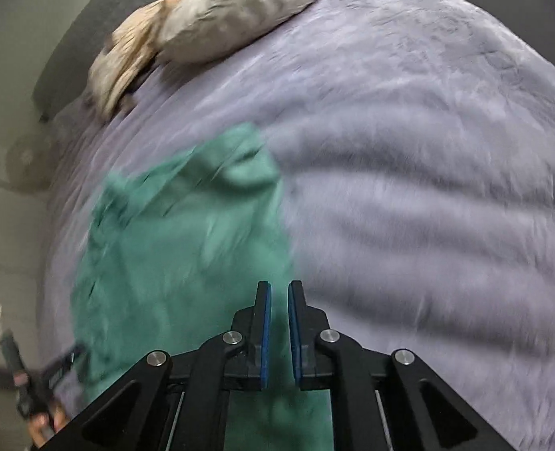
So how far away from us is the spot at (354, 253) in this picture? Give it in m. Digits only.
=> 0.152
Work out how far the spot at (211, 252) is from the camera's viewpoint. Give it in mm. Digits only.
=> 203
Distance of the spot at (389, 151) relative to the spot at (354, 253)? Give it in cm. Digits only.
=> 7.4
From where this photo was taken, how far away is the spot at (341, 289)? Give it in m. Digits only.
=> 0.156
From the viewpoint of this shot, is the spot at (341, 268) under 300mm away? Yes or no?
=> Yes.
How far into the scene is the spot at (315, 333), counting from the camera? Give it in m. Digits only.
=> 0.083
